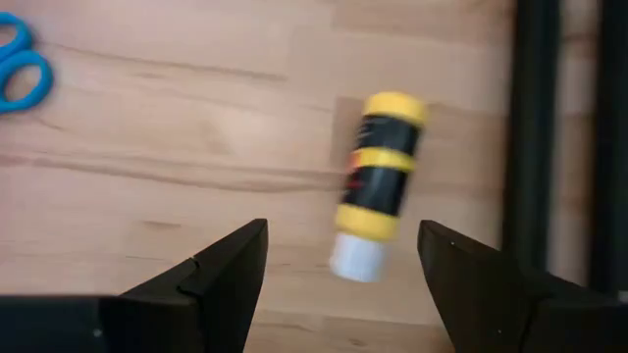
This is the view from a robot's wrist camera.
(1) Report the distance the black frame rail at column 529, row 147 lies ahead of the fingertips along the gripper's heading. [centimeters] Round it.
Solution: Roughly 8 cm.
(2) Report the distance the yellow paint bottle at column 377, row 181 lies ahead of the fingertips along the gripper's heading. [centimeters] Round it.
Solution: Roughly 5 cm.
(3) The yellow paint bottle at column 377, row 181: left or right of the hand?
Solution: The yellow paint bottle at column 377, row 181? right.
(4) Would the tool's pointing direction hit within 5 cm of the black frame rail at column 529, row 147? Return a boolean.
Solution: False
